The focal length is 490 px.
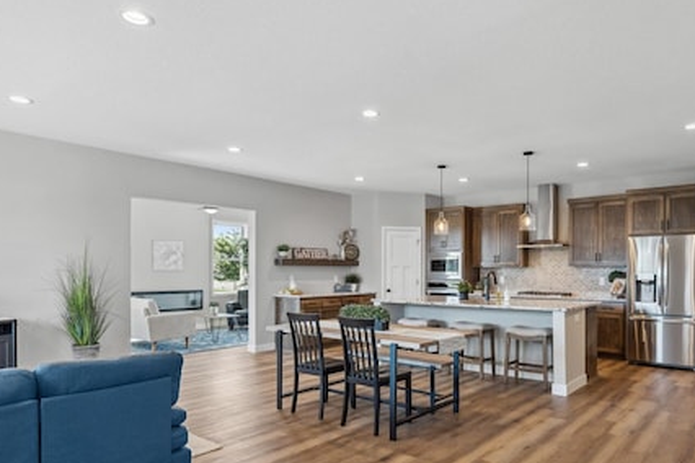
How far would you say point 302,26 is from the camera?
298 centimetres

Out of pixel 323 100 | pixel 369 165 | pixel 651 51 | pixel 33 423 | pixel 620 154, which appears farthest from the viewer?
pixel 369 165

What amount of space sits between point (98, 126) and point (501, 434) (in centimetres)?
478

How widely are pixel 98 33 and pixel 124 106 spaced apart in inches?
57.1

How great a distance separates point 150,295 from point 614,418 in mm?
9032

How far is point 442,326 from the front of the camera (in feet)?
18.5

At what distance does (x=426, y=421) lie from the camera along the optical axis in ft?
13.3

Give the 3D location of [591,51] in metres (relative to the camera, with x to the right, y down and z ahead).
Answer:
(1.57, -1.15, 3.07)

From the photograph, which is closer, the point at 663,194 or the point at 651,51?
the point at 651,51

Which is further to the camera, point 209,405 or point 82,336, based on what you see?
point 82,336

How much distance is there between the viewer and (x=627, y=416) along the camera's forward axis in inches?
155

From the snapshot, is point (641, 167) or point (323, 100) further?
point (641, 167)

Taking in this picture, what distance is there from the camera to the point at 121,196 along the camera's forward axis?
6.47m

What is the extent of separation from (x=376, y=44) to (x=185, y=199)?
464 cm

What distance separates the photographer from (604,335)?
667 cm

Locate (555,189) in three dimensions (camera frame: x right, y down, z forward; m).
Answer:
(3.42, -0.67, 7.73)

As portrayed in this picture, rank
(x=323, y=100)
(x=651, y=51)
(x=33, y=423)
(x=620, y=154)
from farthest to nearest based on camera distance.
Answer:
(x=620, y=154), (x=323, y=100), (x=651, y=51), (x=33, y=423)

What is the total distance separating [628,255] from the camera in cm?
638

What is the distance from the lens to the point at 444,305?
5.70 metres

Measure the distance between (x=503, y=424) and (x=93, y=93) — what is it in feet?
14.1

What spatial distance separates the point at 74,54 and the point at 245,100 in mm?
1205

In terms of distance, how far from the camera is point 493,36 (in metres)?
2.95

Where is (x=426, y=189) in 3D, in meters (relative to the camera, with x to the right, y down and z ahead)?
(1.46, -0.73, 8.78)
